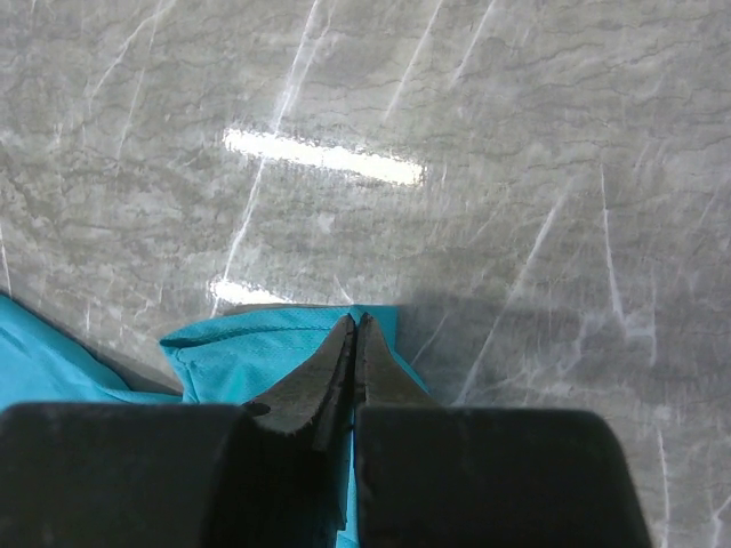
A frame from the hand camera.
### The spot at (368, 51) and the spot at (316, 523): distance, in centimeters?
As the crow flies, the spot at (368, 51) to the spot at (316, 523) is 15.3 cm.

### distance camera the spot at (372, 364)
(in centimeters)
In camera coordinates, the spot at (372, 364) has a depth of 10.1 cm.

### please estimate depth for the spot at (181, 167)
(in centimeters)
The z-distance from the camera to the spot at (181, 167) is 20.4 cm.

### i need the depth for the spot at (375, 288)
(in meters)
The z-distance from the camera to the spot at (375, 288) is 0.181 m.

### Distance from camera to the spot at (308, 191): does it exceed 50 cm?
no

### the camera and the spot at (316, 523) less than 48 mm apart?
no

